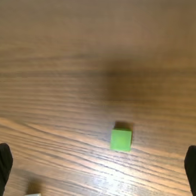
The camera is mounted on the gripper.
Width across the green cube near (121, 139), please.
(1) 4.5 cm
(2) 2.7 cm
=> (2) 2.7 cm
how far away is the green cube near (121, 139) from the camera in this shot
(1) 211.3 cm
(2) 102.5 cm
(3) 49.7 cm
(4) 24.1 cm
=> (4) 24.1 cm
